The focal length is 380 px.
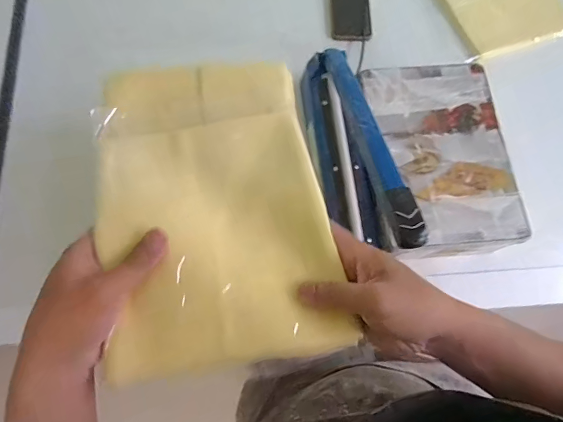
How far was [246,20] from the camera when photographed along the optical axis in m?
0.805

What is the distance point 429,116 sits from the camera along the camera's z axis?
1.971 feet

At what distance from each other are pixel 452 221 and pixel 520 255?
44.7 cm

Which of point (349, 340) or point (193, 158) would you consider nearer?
point (349, 340)

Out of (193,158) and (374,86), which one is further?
(374,86)

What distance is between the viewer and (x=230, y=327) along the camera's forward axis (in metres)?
0.291

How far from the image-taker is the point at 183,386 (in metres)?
0.493

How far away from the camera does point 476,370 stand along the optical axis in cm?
30.9

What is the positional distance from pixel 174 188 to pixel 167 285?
0.093 metres

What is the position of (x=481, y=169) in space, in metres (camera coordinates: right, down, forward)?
(0.300, -0.062, 0.578)

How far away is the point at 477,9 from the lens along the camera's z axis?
84.1 cm

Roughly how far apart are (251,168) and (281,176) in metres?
0.032

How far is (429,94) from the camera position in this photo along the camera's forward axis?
2.016 ft

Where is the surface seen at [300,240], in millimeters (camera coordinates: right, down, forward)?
(17, 25, 329)

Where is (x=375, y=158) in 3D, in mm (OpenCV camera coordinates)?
(106, -60, 431)

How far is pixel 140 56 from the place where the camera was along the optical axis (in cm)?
81.9

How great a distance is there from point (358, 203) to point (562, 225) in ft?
1.829

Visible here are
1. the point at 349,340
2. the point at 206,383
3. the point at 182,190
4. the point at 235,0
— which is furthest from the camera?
the point at 235,0

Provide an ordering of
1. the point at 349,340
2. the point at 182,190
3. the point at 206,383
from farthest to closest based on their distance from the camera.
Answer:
1. the point at 206,383
2. the point at 182,190
3. the point at 349,340

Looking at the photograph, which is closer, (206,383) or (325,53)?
(206,383)

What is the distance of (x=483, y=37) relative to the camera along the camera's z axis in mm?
855

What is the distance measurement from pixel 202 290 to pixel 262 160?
0.142m

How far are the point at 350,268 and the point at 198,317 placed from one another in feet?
0.427
